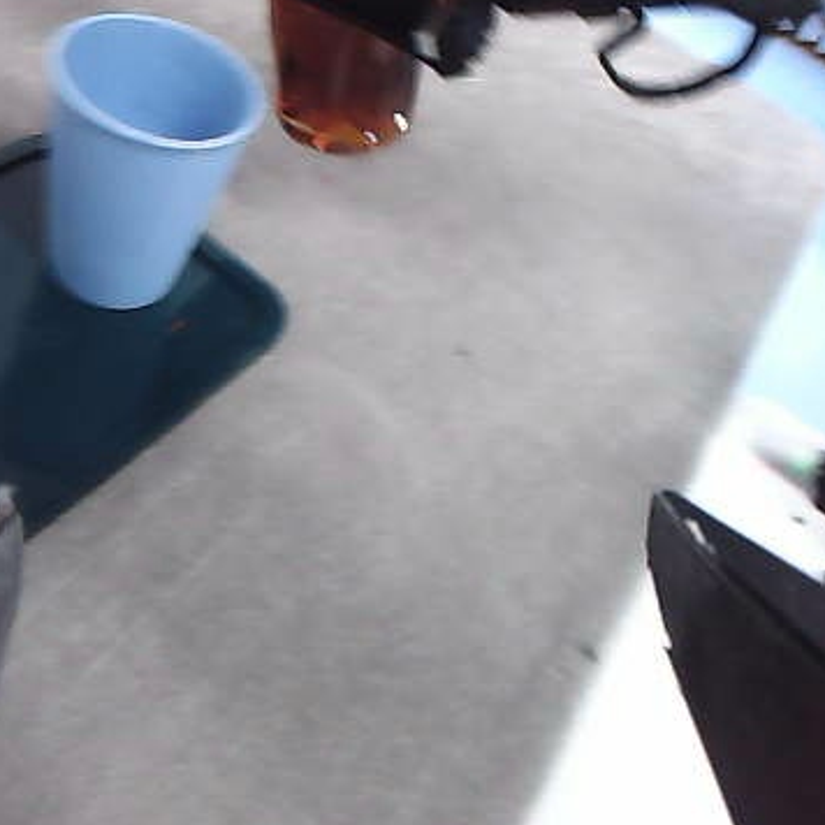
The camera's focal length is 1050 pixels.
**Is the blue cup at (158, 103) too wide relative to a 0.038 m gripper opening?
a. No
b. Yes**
b. Yes

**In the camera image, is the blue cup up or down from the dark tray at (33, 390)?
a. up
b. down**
a. up

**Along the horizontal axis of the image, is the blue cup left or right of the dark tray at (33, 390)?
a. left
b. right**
b. right

